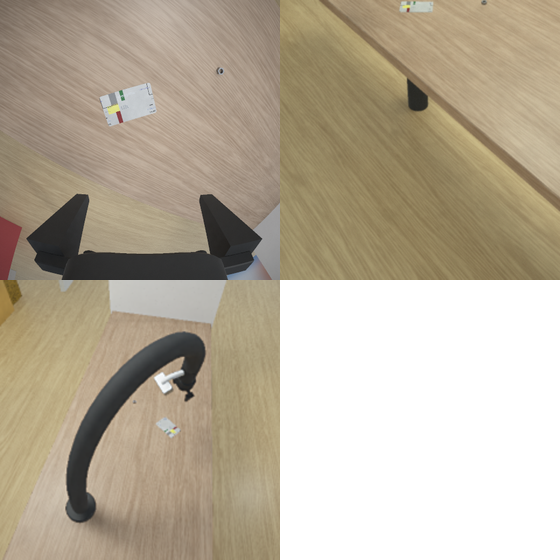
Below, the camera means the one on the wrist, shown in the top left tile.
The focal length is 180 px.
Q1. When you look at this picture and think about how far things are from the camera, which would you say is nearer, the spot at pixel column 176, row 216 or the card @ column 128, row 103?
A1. the card @ column 128, row 103

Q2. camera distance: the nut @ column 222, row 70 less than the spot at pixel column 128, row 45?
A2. nope

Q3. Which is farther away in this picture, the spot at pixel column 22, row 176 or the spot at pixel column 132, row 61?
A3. the spot at pixel column 22, row 176

